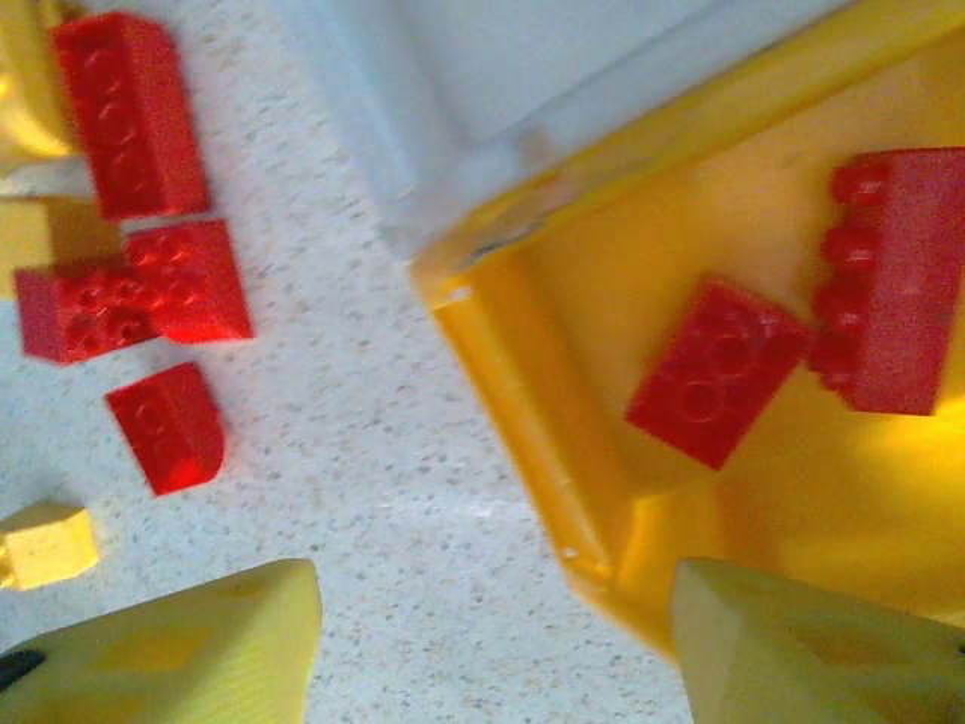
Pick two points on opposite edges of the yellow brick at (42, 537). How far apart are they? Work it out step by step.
Real span ≈ 4.1 cm
Opposite edges: (36, 502), (51, 582)
Apparent span = √((51 − 36)² + (582 − 502)²) = 81 px
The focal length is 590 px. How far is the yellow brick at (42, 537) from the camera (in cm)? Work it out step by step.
Depth = focal length × real span / apparent span = 590 × 4.1 / 81 = 29.9 cm
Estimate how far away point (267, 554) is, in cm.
27.0
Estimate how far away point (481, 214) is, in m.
0.117
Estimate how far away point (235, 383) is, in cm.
24.6
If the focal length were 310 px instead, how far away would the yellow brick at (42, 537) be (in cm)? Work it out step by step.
Depth = focal length × real span / apparent span = 310 × 4.1 / 81 = 15.7 cm
